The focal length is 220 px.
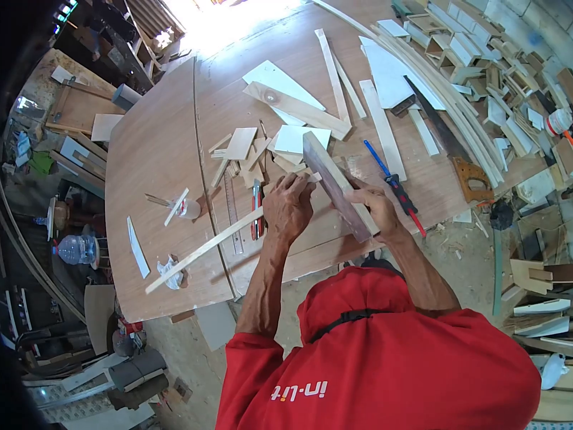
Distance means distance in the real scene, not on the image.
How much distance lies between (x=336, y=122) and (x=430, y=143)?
0.287m

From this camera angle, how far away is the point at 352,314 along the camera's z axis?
0.374 metres

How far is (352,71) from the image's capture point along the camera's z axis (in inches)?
24.43

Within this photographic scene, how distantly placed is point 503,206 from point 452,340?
1477 millimetres

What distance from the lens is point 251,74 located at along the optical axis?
0.721 m

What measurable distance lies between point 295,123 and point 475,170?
1.845ft

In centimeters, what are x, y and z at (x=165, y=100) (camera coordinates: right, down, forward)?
(-65.3, -58.8, 91.5)

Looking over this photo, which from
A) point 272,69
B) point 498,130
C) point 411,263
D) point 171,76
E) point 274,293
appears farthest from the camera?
point 171,76

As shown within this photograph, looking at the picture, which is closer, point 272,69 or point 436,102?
point 436,102

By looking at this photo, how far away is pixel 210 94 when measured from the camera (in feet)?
2.634

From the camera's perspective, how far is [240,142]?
689 mm

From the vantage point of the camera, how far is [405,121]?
547 mm

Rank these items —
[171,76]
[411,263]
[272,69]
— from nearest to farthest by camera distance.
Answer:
[411,263] → [272,69] → [171,76]

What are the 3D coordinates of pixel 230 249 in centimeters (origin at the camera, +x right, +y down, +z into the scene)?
(-17.3, 10.3, 65.9)

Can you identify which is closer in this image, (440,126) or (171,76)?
(440,126)

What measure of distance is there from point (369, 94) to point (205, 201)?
638 mm

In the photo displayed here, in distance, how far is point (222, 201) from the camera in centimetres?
69.5

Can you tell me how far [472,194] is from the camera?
0.443 meters

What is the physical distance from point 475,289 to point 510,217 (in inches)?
23.12

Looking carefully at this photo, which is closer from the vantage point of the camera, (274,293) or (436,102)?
(274,293)

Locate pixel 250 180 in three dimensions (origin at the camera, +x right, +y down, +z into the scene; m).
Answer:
(-0.107, -0.102, 0.645)

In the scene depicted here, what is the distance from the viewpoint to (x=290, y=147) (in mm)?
630

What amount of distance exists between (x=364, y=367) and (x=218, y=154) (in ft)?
2.337
